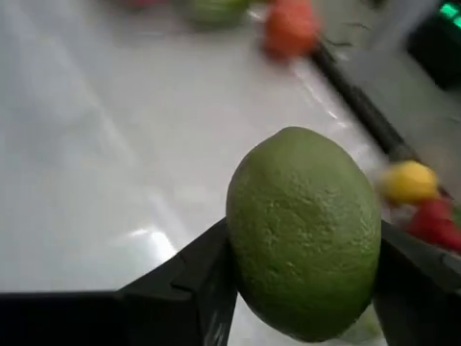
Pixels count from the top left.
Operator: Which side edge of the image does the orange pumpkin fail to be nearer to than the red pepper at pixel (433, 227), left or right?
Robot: right
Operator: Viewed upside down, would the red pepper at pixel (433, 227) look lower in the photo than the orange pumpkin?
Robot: no
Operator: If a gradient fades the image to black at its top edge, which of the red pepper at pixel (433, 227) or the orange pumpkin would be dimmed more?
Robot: the orange pumpkin
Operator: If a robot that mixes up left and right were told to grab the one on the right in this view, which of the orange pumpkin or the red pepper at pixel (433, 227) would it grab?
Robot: the orange pumpkin
